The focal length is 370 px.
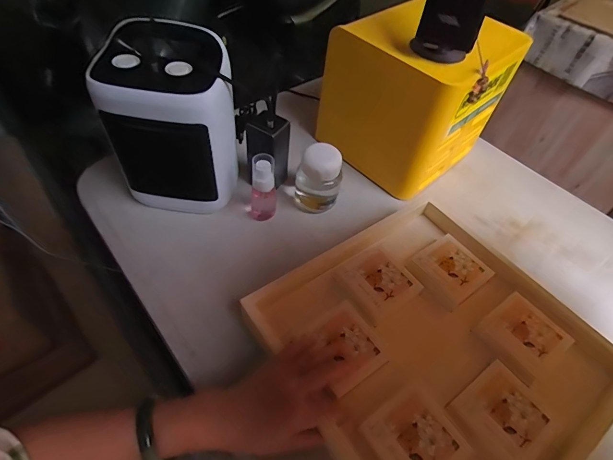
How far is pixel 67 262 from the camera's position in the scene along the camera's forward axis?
1.179m

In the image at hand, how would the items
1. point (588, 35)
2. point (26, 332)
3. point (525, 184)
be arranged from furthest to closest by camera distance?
point (588, 35) → point (26, 332) → point (525, 184)

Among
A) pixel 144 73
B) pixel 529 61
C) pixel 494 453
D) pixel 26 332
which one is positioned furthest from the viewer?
pixel 529 61

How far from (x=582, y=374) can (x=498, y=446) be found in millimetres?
147

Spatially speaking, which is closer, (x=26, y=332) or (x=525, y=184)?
(x=525, y=184)

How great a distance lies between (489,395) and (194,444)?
315mm

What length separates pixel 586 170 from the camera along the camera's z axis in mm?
1582

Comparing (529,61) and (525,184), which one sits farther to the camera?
(529,61)

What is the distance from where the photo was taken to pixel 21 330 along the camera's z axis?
2.687 feet

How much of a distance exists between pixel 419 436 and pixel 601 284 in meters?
0.433

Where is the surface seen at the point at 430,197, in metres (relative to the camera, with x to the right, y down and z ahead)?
(0.225, -0.060, 0.664)

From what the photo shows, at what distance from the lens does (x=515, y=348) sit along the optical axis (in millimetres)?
444

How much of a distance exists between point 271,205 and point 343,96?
9.21 inches

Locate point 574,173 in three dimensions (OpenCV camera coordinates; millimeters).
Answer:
(1185, -249, 1618)

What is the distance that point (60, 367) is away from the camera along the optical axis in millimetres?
986

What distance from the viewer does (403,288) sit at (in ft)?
1.603

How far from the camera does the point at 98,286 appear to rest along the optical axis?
4.054 feet

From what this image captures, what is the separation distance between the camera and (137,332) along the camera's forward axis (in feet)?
4.301

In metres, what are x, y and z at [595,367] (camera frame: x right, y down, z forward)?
(0.344, 0.164, 0.436)

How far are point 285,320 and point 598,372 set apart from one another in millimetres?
378

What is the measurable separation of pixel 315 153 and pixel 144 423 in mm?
402

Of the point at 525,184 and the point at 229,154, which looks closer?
the point at 229,154

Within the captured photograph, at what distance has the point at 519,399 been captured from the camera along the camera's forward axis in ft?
1.335
